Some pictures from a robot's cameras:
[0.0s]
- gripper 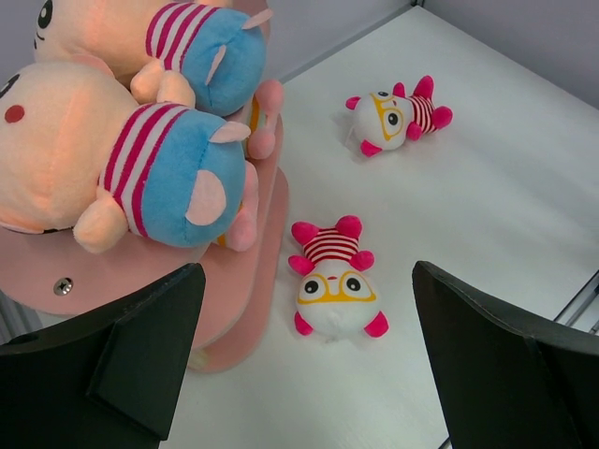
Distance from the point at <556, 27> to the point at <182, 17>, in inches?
Approximately 33.6 in.

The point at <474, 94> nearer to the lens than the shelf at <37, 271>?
No.

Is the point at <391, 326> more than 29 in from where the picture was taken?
No.

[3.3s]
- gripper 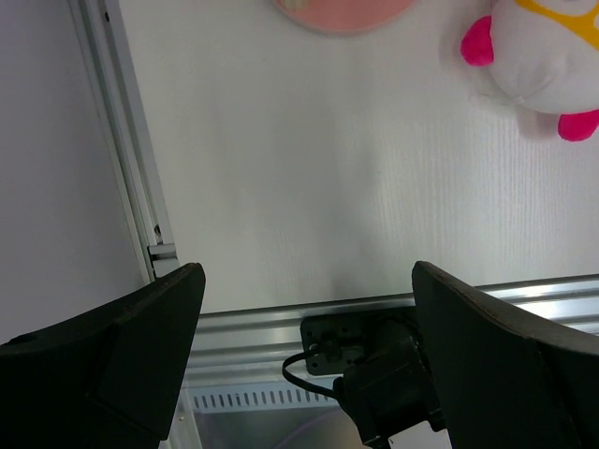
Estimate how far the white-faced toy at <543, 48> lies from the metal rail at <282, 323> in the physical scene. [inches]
Approximately 13.8 in.

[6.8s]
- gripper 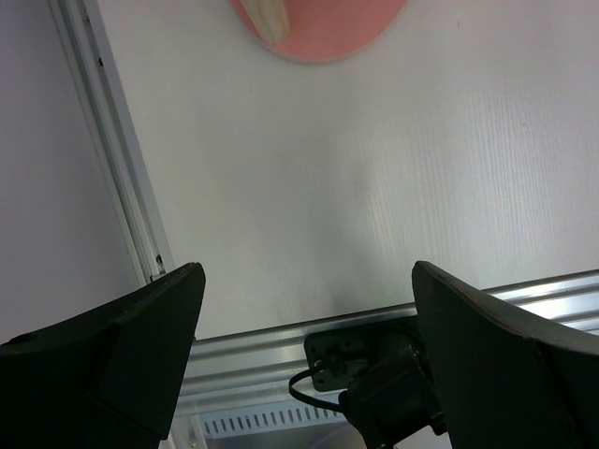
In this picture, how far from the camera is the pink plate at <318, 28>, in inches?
Approximately 13.3 in.

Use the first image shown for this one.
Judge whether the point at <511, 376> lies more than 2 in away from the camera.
Yes.

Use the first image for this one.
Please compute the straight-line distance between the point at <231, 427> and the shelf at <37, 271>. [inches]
Approximately 14.8 in.

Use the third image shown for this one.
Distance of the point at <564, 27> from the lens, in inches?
Approximately 13.4 in.

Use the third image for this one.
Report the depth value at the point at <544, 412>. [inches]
Approximately 2.6 in.

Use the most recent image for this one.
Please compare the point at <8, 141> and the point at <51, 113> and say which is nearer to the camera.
The point at <8, 141>.

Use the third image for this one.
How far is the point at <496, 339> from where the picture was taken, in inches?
Approximately 3.2 in.

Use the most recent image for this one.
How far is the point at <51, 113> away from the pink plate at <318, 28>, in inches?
Approximately 11.3 in.

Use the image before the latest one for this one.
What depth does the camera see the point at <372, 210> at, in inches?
Approximately 14.9 in.

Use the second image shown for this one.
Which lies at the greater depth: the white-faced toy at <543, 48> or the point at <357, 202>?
The point at <357, 202>.

